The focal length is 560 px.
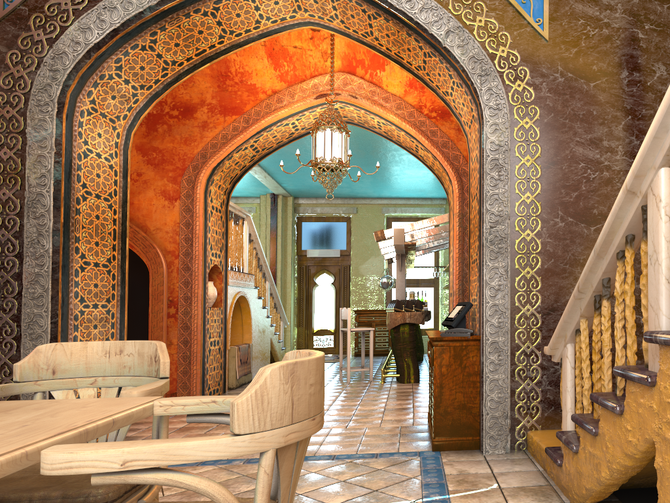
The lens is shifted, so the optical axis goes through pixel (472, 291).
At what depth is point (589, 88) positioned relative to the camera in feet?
17.1

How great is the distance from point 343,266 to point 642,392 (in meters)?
14.1

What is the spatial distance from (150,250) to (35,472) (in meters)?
6.32

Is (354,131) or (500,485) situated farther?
(354,131)

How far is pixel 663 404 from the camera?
7.67 ft

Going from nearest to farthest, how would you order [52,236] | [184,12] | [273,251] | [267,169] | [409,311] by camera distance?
[52,236] < [184,12] < [409,311] < [267,169] < [273,251]

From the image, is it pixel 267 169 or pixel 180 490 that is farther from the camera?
pixel 267 169

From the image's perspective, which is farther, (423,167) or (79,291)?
(423,167)

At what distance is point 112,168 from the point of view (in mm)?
5507

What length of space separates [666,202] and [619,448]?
1.25 metres

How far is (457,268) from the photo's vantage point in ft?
26.8

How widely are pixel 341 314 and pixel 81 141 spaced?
567 centimetres

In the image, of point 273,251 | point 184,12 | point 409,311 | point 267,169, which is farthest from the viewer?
point 273,251

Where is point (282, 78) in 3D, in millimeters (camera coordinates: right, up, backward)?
(-2717, 3034, -7938)

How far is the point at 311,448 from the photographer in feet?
17.2

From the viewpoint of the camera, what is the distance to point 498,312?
498cm

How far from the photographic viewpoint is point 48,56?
183 inches

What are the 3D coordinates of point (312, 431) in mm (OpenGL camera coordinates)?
(-428, -388, -1542)

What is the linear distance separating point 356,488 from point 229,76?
6442 millimetres

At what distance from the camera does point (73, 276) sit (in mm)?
4886

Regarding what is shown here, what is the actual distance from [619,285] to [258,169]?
11.0 meters

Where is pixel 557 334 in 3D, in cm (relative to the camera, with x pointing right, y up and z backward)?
(63, -30, -397)

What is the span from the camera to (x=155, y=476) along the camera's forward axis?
1260 mm
